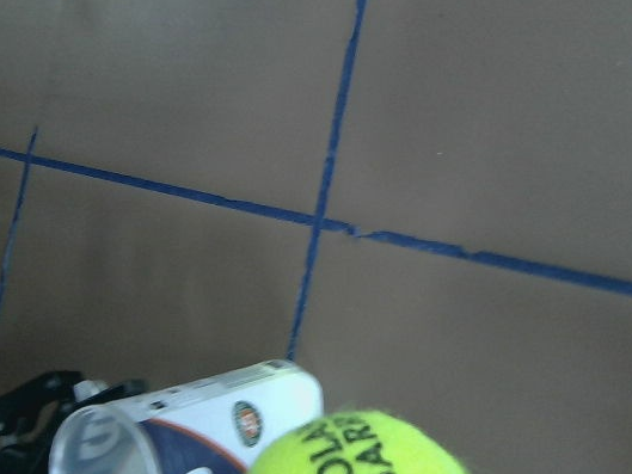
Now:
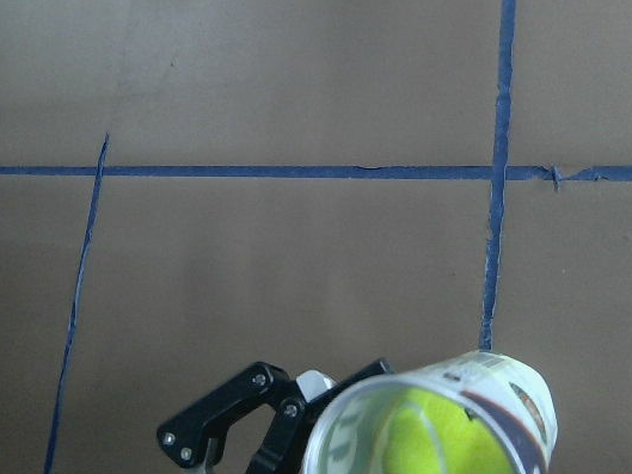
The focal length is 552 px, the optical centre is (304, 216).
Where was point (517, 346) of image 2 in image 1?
[310, 360]
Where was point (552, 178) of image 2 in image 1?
[353, 234]
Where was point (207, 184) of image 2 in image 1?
[109, 187]
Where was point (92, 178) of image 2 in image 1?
[22, 164]
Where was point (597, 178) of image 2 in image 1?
[383, 240]
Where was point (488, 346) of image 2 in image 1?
[290, 356]
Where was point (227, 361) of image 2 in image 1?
[112, 336]
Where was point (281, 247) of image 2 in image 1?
[158, 252]
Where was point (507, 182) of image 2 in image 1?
[322, 230]
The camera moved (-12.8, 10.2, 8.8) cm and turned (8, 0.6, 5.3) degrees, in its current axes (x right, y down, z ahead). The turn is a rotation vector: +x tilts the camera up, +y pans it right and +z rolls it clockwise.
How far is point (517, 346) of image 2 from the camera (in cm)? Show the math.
Same point in image 1: (310, 360)
Lens distortion: small
Without the rotation = (310, 360) rotated by (-8, -0.6, -5.3) degrees = (322, 445)
Disparity in x = 322 - 517 = -195 px
Pixels from centre = 322 - 304 = 18 px
Depth = (focal length * move right - pixels from centre * move ahead) / disparity = (552 * (-12.8) - 18 * 8.8) / (-195) = (-7065.6 - 158.4) / (-195) = -7224 / (-195) = 37.0 cm
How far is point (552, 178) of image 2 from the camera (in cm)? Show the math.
Same point in image 1: (353, 234)
Lens distortion: small
Without the rotation = (353, 234) rotated by (-8, -0.6, -5.3) degrees = (353, 307)
Disparity in x = 353 - 552 = -199 px
Pixels from centre = 353 - 304 = 49 px
Depth = (focal length * move right - pixels from centre * move ahead) / disparity = (552 * (-12.8) - 49 * 8.8) / (-199) = (-7065.6 - 431.2) / (-199) = -7496.8 / (-199) = 37.7 cm
